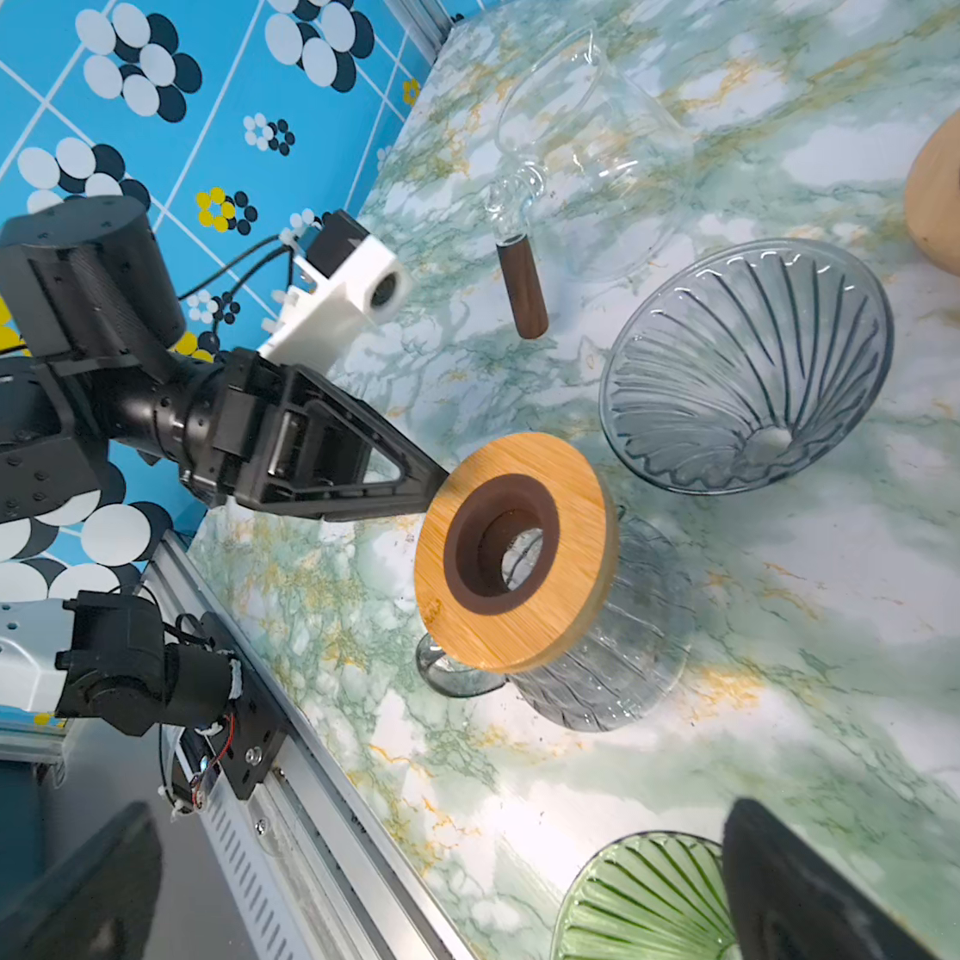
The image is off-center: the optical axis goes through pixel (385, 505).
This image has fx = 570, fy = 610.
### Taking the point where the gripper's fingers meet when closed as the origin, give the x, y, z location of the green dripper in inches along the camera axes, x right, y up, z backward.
(2.9, -3.9, -4.7)

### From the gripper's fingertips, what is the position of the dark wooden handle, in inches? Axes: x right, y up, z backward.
(2.1, 7.1, -10.8)

